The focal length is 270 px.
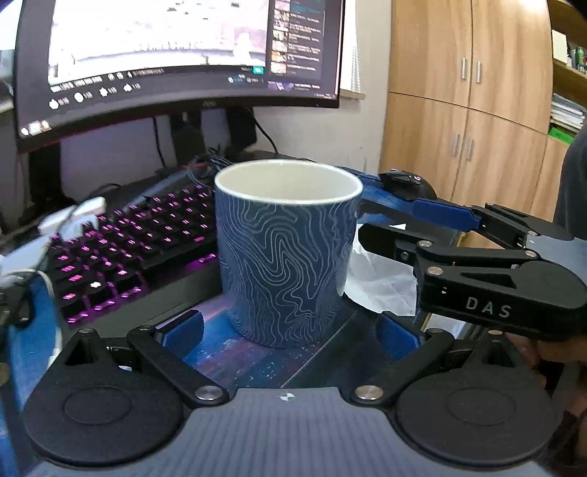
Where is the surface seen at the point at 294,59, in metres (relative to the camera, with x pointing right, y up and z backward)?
(0.000, 0.344, -0.425)

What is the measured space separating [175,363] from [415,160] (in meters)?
1.375

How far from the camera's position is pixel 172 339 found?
0.322 feet

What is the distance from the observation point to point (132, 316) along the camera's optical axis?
0.161 m

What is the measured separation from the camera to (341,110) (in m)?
0.898

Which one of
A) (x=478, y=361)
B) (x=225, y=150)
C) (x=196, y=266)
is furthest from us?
(x=225, y=150)

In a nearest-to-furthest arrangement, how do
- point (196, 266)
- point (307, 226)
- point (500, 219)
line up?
point (307, 226), point (500, 219), point (196, 266)

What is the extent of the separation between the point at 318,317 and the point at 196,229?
13.6 centimetres

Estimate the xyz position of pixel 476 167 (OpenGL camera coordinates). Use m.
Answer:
(0.844, 0.358, -1.029)

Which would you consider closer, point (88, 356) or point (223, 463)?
point (223, 463)

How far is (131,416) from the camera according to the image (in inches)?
1.74

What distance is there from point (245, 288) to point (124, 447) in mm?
112

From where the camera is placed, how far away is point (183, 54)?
0.305 metres

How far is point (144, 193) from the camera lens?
0.374m

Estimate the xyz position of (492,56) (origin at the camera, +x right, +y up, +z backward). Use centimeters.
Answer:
(88.7, 84.3, -75.0)

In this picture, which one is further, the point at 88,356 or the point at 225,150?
the point at 225,150

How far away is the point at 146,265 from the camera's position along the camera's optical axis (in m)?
0.178

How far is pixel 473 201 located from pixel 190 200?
4.180 ft

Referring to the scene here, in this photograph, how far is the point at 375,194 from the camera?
0.430m

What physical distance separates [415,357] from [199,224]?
21.3 centimetres

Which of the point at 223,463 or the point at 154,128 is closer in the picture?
the point at 223,463

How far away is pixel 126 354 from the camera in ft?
0.271

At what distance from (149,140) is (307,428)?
55.1cm
